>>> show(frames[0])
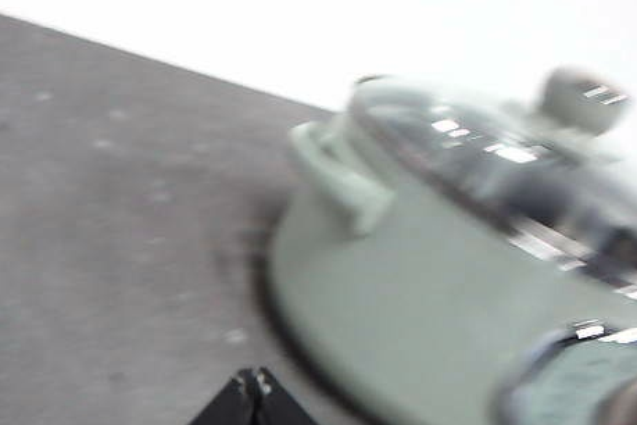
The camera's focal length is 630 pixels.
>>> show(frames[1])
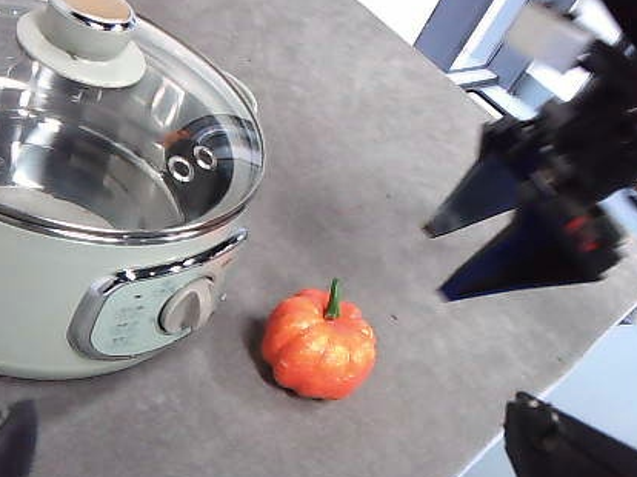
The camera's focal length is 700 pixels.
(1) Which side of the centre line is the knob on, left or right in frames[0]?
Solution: Right.
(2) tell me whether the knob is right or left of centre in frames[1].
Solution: Left.
